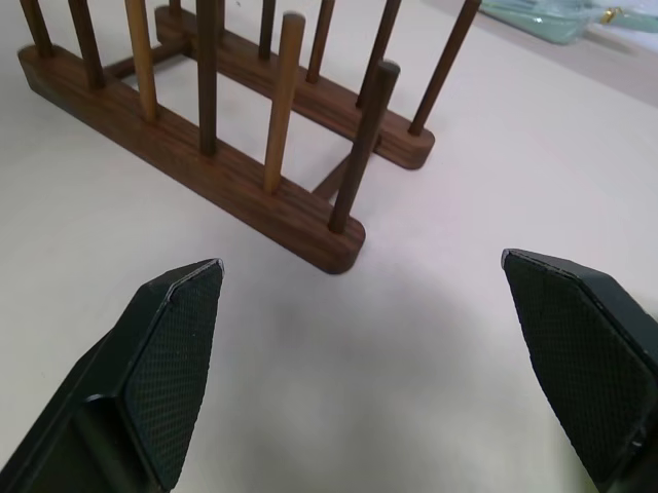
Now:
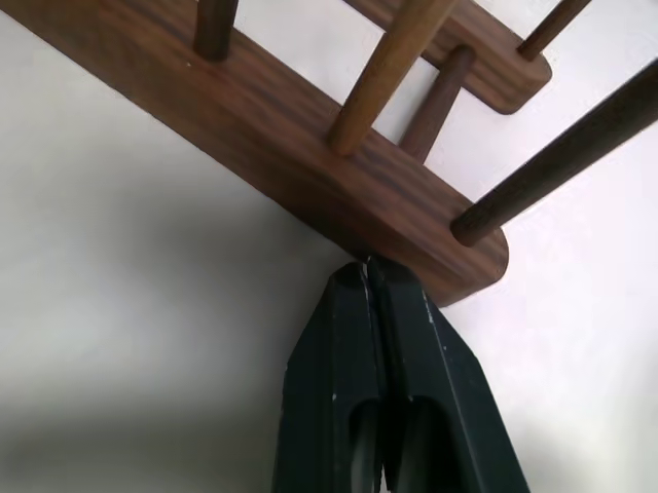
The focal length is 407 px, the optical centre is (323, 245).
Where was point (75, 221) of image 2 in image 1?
[184, 255]
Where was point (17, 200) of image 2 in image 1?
[159, 247]
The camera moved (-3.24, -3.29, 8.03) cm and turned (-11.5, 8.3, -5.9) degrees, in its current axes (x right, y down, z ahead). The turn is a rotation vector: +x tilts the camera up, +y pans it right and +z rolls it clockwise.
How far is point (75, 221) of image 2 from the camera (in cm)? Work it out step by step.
In image 1: (184, 255)
Lens distortion: small
Corrected for the turn = (184, 255) rotated by (11.5, -8.3, 5.9) degrees = (115, 152)
Parallax in y = 152 - 221 = -69 px
Pixels from centre = 152 - 245 = -93 px
Depth = (focal length * move down - pixels from centre * move ahead) / parallax = (407 * (-3.29) - (-93) * 8.03) / (-69) = (-1339.03 - (-746.79)) / (-69) = -592.24 / (-69) = 8.6 cm
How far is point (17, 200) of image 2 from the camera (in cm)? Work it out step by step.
In image 1: (159, 247)
Lens distortion: small
Corrected for the turn = (159, 247) rotated by (11.5, -8.3, 5.9) degrees = (86, 139)
Parallax in x = 86 - 17 = 69 px
Pixels from centre = 86 - 323 = -237 px
Depth = (focal length * move right - pixels from centre * move ahead) / parallax = (407 * (-3.24) - (-237) * 8.03) / 69 = (-1318.68 - (-1903.11)) / 69 = 584.43 / 69 = 8.5 cm
